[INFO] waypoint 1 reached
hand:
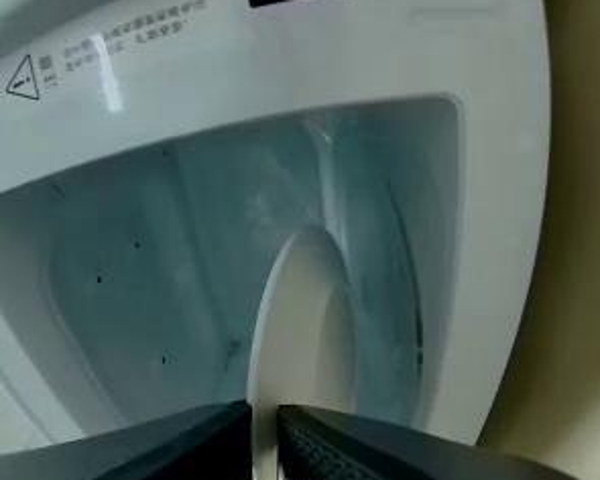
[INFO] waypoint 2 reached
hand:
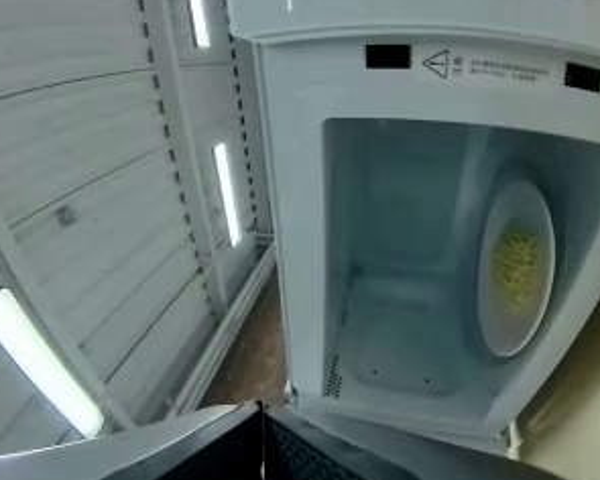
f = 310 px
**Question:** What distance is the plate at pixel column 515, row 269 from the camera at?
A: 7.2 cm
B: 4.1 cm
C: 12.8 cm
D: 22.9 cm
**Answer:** D

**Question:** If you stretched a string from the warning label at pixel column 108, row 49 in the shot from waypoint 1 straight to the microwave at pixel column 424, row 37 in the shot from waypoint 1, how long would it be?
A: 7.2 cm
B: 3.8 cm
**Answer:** A

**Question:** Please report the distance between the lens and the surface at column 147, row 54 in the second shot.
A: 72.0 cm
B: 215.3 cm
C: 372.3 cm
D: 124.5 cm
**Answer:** B

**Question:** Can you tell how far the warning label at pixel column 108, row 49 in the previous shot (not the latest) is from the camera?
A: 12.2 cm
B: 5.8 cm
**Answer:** B

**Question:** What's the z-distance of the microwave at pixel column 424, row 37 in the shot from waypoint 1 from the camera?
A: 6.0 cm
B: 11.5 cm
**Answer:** A

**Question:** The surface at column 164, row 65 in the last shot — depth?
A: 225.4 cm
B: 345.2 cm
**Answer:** A

